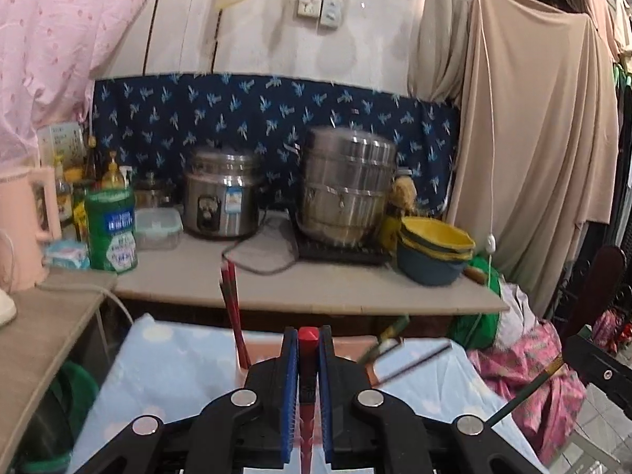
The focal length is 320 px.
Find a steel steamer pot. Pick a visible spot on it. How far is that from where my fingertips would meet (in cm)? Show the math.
Where the fingertips would meet: pixel (306, 335), depth ~ 13.1 cm
Steel steamer pot: pixel (348, 167), depth ~ 81.4 cm
Ahead = object depth - fingertip depth = 81.4 - 13.1 = 68.3 cm
Right of the fingertips ~ 10.7 cm
Down from the fingertips ~ -25.2 cm
Total distance = sqrt(ahead**2 + right**2 + down**2) = sqrt(68.3**2 + 10.7**2 + (-25.2)**2) = 73.6 cm
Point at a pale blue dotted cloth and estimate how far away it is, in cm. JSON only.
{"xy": [170, 368], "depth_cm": 46.3}
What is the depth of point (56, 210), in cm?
49.9
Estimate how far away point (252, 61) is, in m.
1.071
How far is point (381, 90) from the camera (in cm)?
107.7
